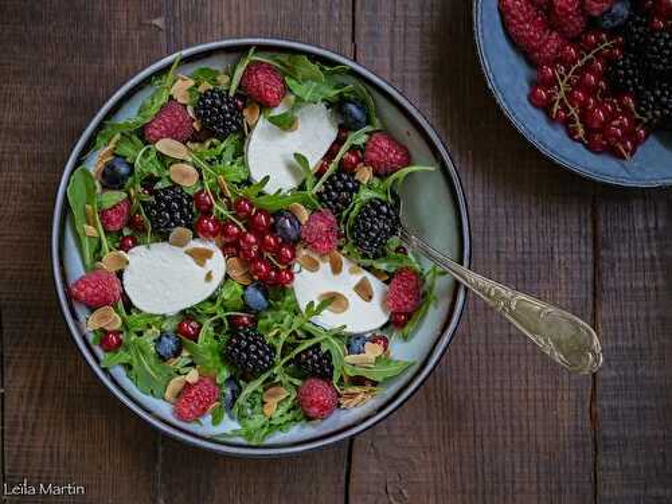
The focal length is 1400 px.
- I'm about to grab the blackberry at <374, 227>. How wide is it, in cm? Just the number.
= 2
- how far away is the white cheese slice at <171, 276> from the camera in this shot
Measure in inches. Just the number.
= 27
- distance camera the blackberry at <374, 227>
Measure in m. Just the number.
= 0.66
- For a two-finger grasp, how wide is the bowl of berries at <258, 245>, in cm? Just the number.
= 20
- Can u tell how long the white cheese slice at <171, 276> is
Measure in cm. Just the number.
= 5
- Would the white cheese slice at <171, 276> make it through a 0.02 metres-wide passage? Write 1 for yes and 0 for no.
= 0
